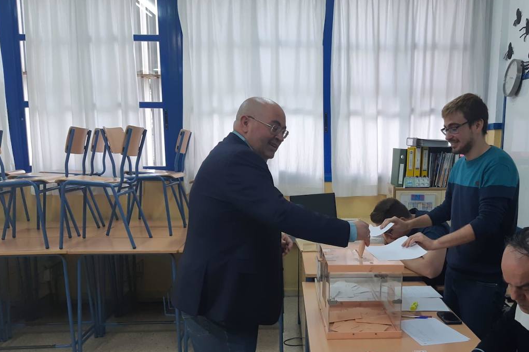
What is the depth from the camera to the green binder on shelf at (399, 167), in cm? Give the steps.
Opposite edges: (400, 148), (397, 186)
Physical size across the view ≈ 32.7 cm
Size in pixels = √((400 − 397)² + (186 − 148)²) = 38 px
Focal length ≈ 500 px
Depth = focal length × physical size / size in pixels = 500 × 32.7 / 38 = 430.3 cm
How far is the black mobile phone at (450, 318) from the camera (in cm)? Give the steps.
Opposite edges: (437, 312), (461, 323)
Physical size across the view ≈ 10.8 cm
Size in pixels = √((461 − 437)² + (323 − 312)²) = 26 px
Depth = focal length × physical size / size in pixels = 500 × 10.8 / 26 = 207.7 cm
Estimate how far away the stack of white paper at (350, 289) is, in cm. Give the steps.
Opposite edges: (329, 293), (375, 292)
Physical size across the view ≈ 18.2 cm
Size in pixels = √((375 − 329)² + (293 − 292)²) = 46 px
Depth = focal length × physical size / size in pixels = 500 × 18.2 / 46 = 197.8 cm
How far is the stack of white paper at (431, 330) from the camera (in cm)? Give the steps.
Opposite edges: (401, 321), (469, 338)
Physical size across the view ≈ 26.2 cm
Size in pixels = √((469 − 401)² + (338 − 321)²) = 70 px
Depth = focal length × physical size / size in pixels = 500 × 26.2 / 70 = 187.1 cm
